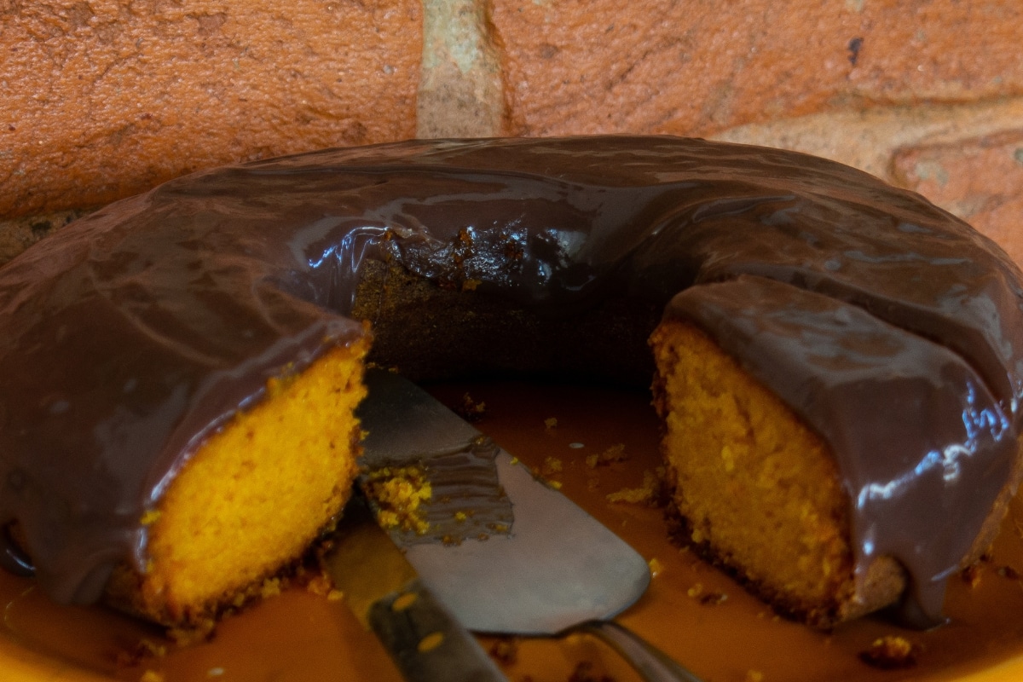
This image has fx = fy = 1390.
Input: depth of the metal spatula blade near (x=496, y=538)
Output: 36.0cm.
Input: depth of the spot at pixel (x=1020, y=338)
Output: 35.5cm.
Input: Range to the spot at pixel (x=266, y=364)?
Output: 33.4cm.
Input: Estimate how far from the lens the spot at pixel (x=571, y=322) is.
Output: 42.8cm.
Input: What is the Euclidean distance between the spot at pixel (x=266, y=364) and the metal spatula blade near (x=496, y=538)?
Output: 7.6cm.
